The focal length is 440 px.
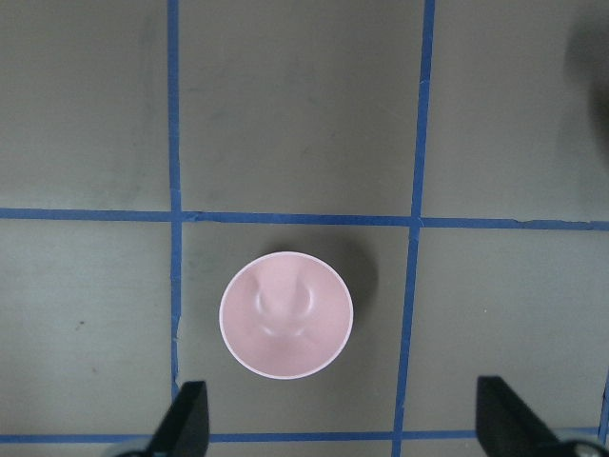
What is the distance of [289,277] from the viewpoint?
1.409ft

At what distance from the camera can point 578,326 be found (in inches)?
18.03

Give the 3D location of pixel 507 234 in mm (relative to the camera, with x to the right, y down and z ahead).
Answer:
(200, 5, 437)

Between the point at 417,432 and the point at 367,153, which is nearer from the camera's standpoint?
the point at 367,153

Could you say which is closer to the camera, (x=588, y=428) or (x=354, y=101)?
(x=354, y=101)

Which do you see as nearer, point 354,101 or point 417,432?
point 354,101

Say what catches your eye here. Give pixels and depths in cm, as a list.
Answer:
- bowl [285,315]: 43.8 cm

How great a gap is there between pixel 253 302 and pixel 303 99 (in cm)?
19.9

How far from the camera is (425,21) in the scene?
39.9cm

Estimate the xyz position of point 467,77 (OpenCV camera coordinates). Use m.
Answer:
(0.150, -0.141, 0.409)

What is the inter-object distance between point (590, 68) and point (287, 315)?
14.64 inches

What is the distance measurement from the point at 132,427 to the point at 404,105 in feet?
1.379

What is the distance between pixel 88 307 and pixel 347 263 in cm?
25.5

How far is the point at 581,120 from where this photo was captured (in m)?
0.421

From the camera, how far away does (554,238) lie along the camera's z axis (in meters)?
0.440

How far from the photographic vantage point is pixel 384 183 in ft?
1.385

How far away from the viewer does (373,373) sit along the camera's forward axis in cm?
45.7

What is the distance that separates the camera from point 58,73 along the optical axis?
1.281ft
